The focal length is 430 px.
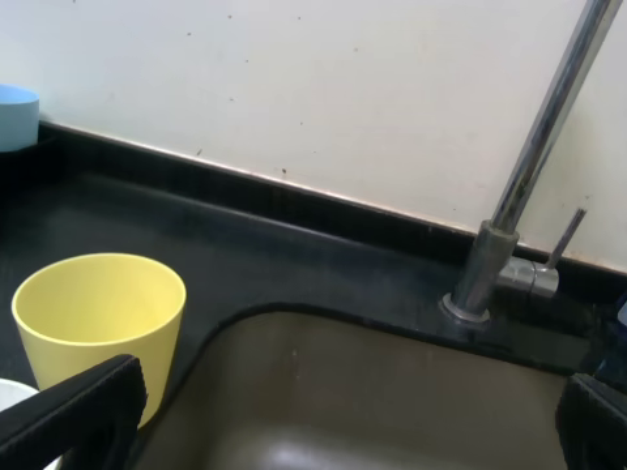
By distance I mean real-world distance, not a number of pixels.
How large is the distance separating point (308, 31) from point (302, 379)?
32.6 centimetres

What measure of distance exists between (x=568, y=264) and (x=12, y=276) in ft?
1.773

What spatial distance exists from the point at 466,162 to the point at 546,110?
4.87 inches

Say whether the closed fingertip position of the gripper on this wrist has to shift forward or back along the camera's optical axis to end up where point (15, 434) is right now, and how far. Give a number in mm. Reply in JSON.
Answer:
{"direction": "back", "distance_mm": 30}

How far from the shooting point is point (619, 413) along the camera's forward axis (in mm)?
71

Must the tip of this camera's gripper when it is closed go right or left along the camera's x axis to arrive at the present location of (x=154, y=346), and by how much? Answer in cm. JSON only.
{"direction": "left", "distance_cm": 9.1}

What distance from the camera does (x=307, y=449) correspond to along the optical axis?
262mm

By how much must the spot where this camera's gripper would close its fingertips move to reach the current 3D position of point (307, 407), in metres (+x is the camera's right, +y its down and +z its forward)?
(-0.013, 0.086, 0.191)

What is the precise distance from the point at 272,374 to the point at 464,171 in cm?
29.5

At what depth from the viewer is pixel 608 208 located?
0.445 metres

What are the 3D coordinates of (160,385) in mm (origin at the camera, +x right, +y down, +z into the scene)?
(-88, 88, 255)

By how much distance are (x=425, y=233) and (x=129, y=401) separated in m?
0.416

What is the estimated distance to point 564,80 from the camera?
31.8 centimetres

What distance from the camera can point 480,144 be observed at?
0.439 m

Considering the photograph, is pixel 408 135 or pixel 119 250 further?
pixel 408 135

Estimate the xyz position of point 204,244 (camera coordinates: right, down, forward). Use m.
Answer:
(-0.108, 0.010, 0.439)

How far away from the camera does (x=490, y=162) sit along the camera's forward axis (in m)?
0.445

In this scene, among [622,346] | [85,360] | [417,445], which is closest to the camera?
[85,360]

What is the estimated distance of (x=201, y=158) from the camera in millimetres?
500

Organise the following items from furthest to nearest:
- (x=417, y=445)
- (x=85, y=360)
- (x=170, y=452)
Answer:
(x=417, y=445), (x=170, y=452), (x=85, y=360)

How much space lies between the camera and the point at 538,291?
0.375 metres

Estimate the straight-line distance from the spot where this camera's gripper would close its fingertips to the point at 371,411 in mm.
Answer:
220

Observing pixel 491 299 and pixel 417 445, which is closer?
pixel 417 445

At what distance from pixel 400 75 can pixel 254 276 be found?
0.808 feet

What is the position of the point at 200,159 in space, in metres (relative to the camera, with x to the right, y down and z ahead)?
(-0.127, -0.085, 0.500)

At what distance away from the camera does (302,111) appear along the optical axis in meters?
0.458
